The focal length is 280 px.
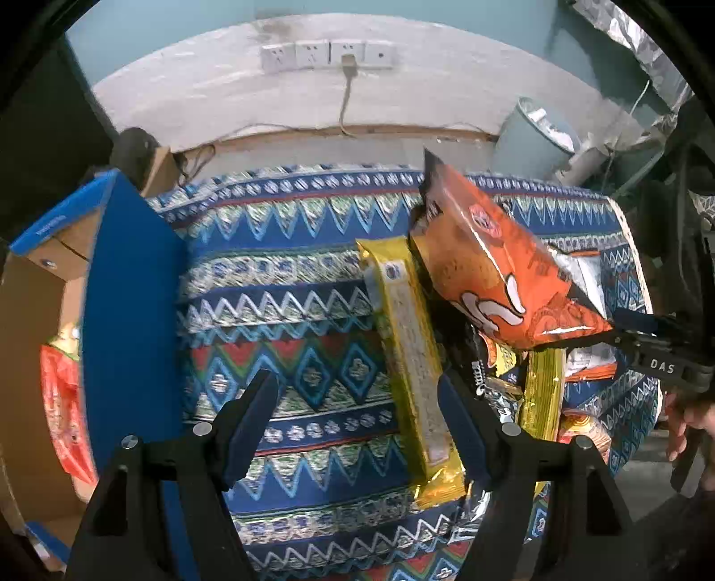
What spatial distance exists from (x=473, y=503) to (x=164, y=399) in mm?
257

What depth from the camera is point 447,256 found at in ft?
0.528

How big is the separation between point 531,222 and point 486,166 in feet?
2.221

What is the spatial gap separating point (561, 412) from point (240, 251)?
31.3cm

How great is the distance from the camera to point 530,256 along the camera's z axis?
0.496 ft

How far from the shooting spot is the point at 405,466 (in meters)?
0.188

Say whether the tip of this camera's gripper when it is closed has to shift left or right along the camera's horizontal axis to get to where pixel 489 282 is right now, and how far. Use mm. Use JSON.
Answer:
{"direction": "right", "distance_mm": 77}

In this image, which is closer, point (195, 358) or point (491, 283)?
point (491, 283)

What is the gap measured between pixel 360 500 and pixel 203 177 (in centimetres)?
86.4

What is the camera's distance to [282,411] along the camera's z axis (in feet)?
0.600

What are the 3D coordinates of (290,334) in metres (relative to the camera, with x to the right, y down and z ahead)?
(-0.049, 0.025, 0.201)

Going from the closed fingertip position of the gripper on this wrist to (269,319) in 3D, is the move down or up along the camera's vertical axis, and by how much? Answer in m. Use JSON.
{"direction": "up", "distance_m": 0.021}

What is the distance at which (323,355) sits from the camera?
20.4cm

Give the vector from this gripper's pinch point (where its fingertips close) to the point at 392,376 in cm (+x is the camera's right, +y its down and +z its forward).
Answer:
(2.8, 2.2, 7.0)

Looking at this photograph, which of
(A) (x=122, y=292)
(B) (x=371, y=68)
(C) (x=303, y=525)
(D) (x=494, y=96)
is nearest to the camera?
(A) (x=122, y=292)

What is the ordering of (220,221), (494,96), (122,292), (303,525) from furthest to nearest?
(494,96) > (220,221) > (303,525) > (122,292)

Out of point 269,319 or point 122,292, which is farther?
point 269,319

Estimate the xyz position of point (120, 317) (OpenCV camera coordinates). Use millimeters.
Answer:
(-143, 10, 121)

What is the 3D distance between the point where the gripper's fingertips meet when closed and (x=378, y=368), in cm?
8.4

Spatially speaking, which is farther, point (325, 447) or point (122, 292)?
point (325, 447)

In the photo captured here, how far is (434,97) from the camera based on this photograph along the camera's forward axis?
631 millimetres

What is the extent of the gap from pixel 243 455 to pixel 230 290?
0.150m

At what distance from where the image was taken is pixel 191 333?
0.624ft

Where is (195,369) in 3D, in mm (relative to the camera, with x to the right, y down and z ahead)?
(-124, 53, 182)

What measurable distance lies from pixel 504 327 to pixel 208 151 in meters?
0.923

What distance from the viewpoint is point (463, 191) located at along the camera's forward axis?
14.5cm

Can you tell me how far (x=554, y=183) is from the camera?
0.275 metres
